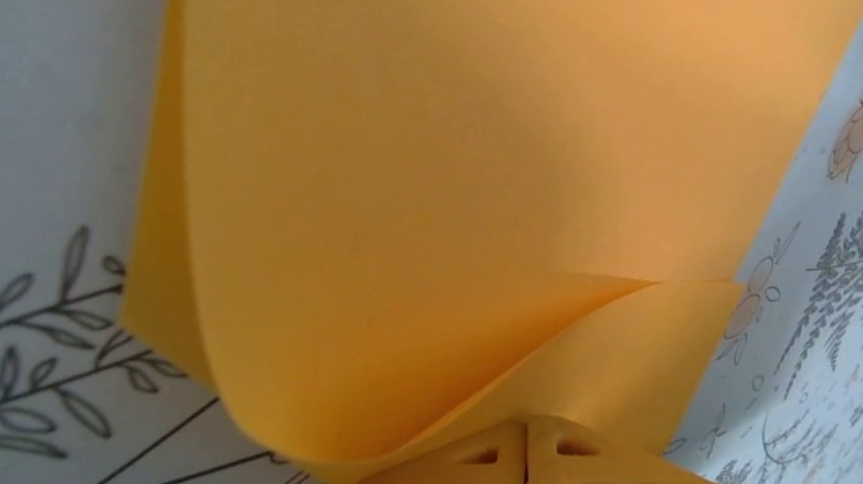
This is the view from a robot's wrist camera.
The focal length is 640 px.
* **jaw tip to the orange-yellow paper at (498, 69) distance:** 0.058 metres
